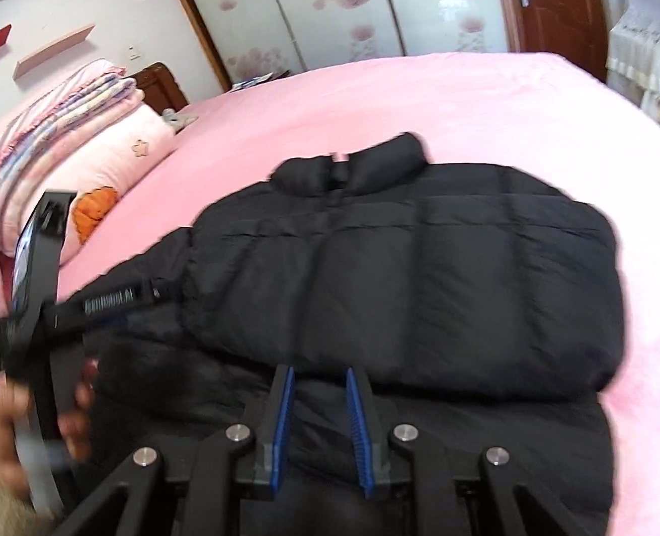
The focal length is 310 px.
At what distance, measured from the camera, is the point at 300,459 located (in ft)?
0.516

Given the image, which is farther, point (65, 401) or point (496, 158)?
point (496, 158)

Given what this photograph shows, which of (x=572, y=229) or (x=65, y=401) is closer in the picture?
(x=65, y=401)

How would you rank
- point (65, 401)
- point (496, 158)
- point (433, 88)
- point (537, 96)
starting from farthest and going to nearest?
point (433, 88), point (537, 96), point (496, 158), point (65, 401)

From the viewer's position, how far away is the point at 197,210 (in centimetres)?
50.5

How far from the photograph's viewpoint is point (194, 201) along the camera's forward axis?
1.761 feet

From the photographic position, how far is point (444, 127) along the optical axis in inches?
18.45

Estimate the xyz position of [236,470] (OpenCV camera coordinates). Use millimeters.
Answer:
(-23, 49, 61)

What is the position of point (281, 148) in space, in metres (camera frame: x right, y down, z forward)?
(-0.095, -0.243, 0.586)

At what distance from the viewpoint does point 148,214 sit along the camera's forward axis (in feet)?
1.926

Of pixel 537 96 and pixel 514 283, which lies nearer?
pixel 514 283

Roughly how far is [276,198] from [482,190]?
232mm

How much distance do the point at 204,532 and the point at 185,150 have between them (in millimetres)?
1031

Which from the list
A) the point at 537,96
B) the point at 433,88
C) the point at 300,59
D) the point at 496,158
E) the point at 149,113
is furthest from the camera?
the point at 300,59

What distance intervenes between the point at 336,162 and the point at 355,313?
0.217m

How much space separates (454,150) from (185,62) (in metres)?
2.090

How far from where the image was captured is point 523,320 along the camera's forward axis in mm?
169

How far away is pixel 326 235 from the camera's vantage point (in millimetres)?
292

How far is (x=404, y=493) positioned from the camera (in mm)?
58

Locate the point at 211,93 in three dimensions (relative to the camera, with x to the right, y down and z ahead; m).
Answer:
(-0.845, -1.295, 1.881)

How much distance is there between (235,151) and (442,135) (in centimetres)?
46.1

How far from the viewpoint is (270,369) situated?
0.689 ft

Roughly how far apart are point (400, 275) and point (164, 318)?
0.226 meters
